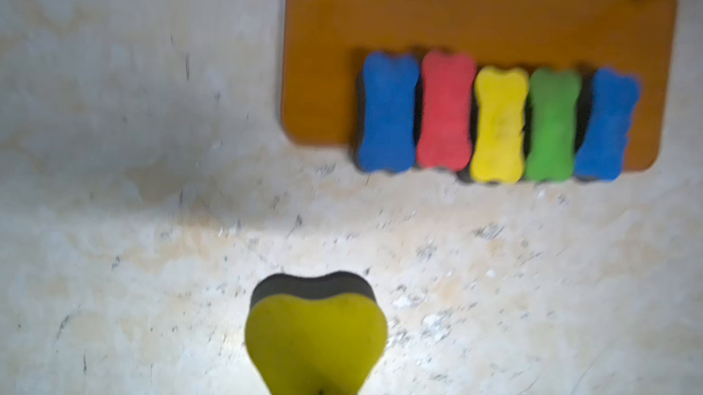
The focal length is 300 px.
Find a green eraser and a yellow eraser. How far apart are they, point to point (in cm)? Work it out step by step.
Green eraser: pixel (554, 88), depth ≈ 20.1 cm
Yellow eraser: pixel (500, 86), depth ≈ 19.8 cm
Difference in the image plane ≈ 3.9 cm
Depth difference = 20.1 - 19.8 = 0.3 cm
Total distance = √(difference in the image plane² + depth difference²) = √(3.9² + 0.3²) = 3.9 cm
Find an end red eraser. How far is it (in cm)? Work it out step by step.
Pixel: (448, 73)
Opposite edges: (422, 110), (471, 113)
Apparent span = √((471 - 422)² + (113 - 110)²) = 49 px
Real span ≈ 3.2 cm
Distance = focal length · real span / apparent span = 300 · 3.2 / 49 = 19.6 cm
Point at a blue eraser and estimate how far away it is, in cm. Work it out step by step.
Pixel: (391, 75)
Opposite edges: (364, 111), (414, 115)
Apparent span = √((414 - 364)² + (115 - 111)²) = 50 px
Real span ≈ 3.3 cm
Distance = focal length · real span / apparent span = 300 · 3.3 / 50 = 19.8 cm
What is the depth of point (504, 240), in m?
0.245
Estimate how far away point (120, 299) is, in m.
0.219
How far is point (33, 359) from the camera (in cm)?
21.6
